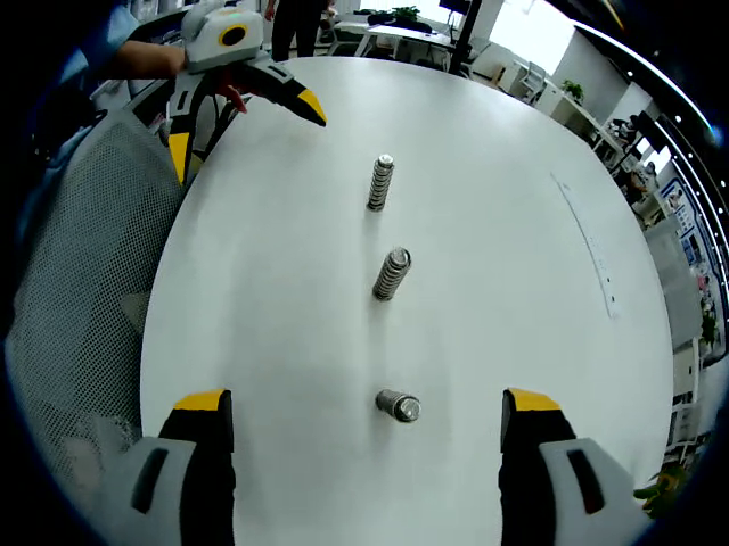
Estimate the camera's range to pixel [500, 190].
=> 26.8 centimeters.
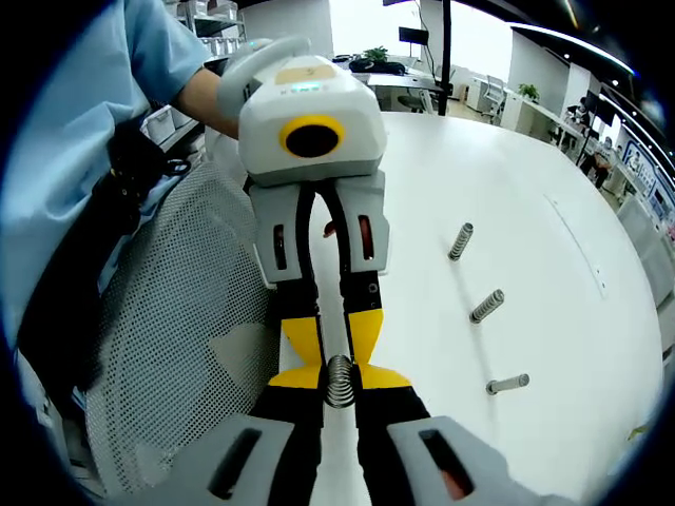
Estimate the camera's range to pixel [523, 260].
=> 25.5 centimeters.
